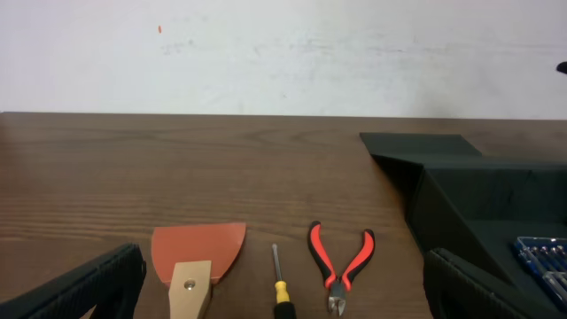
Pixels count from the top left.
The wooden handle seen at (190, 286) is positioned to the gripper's left.
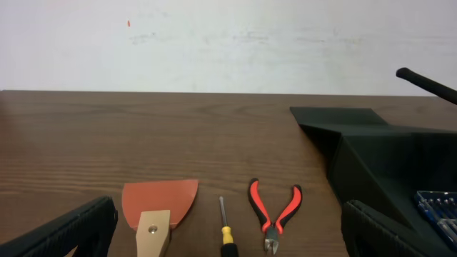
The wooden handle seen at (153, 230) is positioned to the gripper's left.
